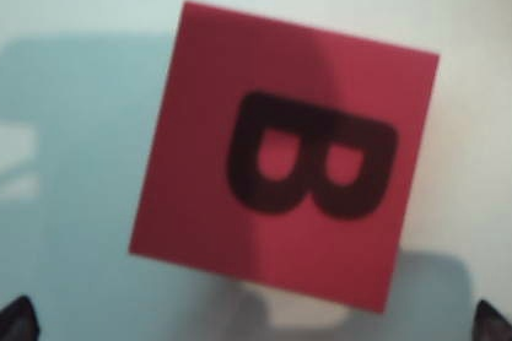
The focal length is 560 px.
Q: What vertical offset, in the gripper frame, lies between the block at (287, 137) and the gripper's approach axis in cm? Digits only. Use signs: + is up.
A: 1.9
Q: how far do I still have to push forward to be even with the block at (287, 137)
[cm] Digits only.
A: 2.7
